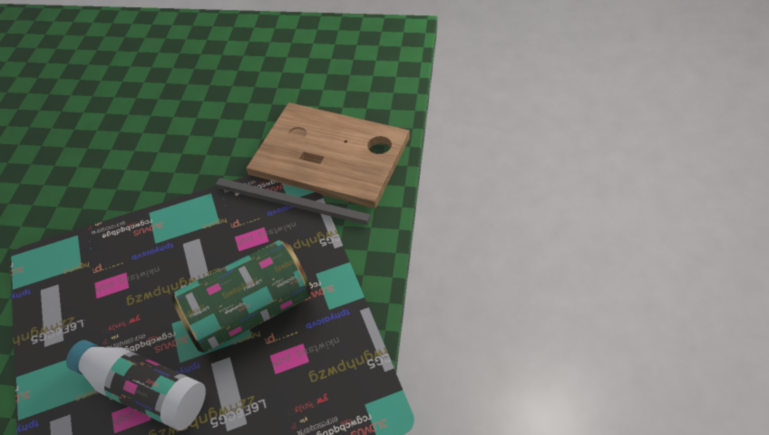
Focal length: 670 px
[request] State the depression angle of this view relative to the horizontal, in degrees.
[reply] 53
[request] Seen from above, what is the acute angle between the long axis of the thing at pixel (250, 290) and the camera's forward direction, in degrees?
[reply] 64
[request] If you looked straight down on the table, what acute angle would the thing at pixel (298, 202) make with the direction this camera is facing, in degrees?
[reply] 67
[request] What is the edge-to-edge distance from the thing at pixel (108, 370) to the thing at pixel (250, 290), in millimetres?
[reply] 26
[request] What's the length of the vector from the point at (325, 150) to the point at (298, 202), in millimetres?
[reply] 80
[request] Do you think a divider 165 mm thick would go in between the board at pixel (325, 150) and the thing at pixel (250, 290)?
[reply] no
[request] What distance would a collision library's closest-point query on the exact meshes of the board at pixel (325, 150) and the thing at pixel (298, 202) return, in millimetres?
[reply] 16
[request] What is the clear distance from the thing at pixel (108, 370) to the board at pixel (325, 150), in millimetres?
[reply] 254
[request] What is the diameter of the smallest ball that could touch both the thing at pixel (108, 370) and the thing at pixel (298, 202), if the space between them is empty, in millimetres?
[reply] 224
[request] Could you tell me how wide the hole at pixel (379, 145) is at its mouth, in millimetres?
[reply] 30
